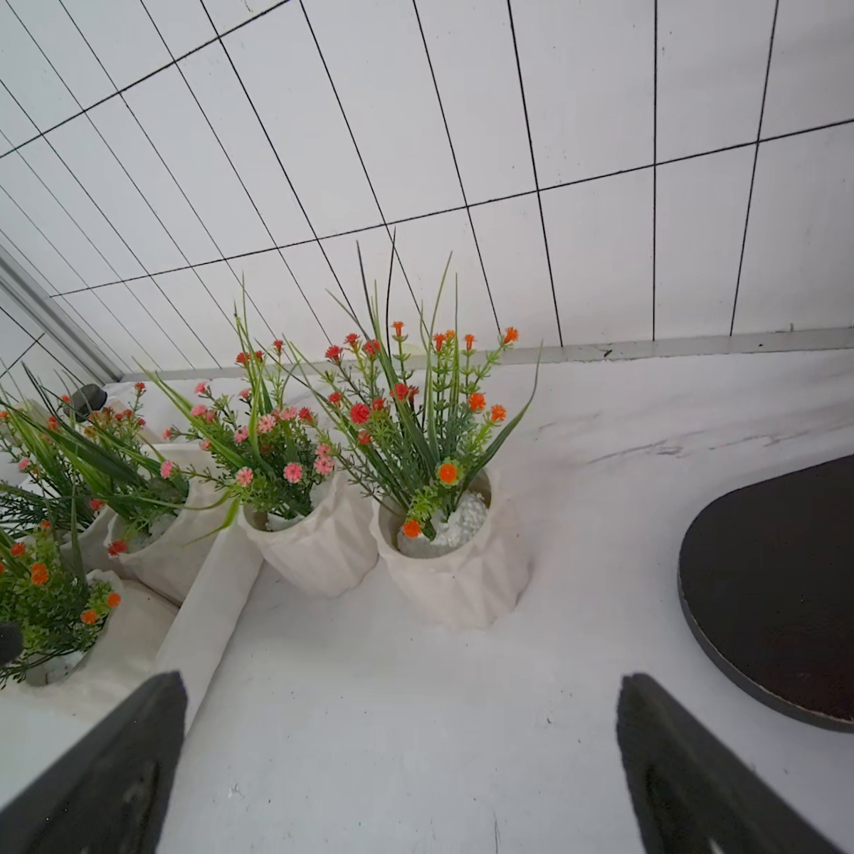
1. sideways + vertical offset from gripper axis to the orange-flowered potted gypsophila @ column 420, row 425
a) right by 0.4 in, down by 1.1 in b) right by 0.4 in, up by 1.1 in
a) right by 0.4 in, down by 1.1 in
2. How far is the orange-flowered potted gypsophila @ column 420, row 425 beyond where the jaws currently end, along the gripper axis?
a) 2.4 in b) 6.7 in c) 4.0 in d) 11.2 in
b) 6.7 in
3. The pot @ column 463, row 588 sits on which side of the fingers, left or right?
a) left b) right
b) right
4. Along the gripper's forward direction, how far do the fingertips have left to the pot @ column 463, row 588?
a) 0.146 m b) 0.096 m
a) 0.146 m
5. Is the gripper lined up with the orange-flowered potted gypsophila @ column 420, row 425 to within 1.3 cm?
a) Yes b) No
b) No
